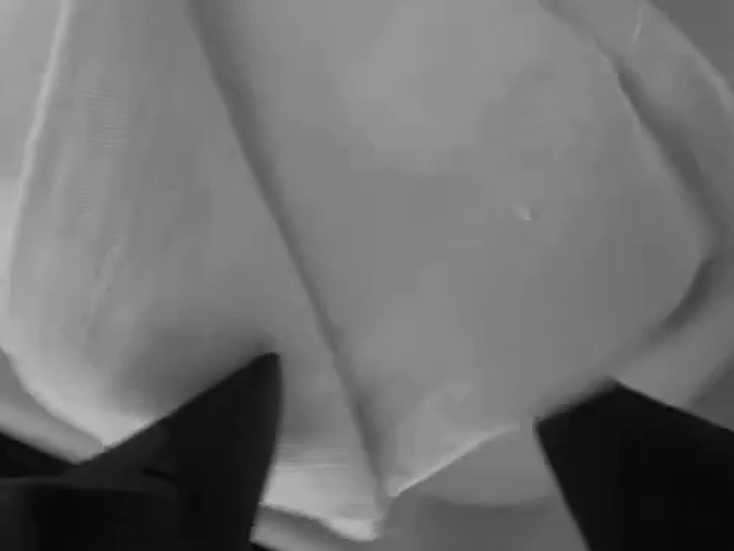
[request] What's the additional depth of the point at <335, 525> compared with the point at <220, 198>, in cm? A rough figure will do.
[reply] 2 centimeters
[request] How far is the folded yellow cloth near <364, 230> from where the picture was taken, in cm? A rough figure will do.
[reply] 10 centimeters
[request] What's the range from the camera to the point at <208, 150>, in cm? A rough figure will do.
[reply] 10 centimeters
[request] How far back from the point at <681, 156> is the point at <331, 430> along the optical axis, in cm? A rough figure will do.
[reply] 2 centimeters
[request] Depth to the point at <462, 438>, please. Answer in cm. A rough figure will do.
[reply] 11 centimeters
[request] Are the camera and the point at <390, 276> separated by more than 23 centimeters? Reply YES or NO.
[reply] NO
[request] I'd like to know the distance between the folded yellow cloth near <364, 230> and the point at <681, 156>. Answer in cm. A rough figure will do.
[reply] 6 centimeters
